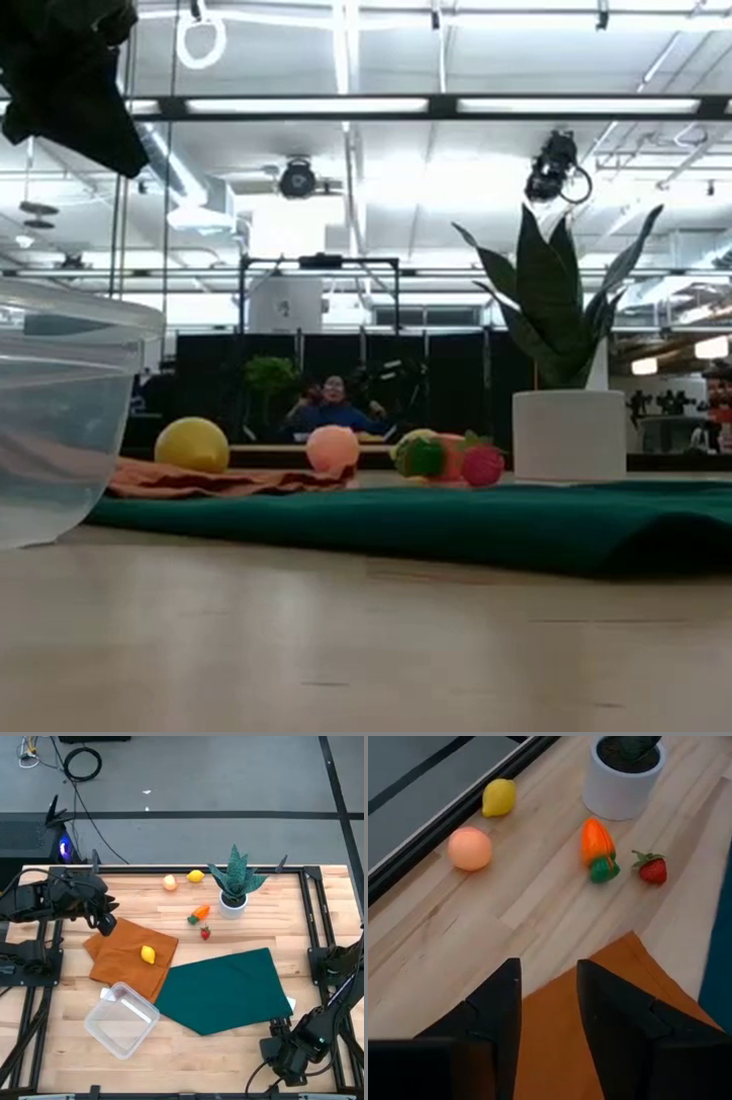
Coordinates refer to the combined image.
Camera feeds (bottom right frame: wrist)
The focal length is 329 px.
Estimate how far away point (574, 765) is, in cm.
50.8
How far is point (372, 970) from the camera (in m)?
0.353
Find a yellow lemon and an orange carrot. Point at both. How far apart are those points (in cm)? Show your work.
Yellow lemon: at (497, 798), depth ≈ 43.3 cm
Orange carrot: at (597, 840), depth ≈ 39.6 cm
Offset in the image plane ≈ 13.9 cm
Depth offset = 43.3 - 39.6 = 3.7 cm
Straight-line distance = √(offset in the image plane² + depth offset²) = √(13.9² + 3.7²) = 14.4 cm
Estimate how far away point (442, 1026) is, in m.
0.063
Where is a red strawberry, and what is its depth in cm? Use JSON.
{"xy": [652, 867], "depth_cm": 39.1}
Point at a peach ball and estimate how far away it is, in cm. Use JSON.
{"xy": [470, 848], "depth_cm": 38.3}
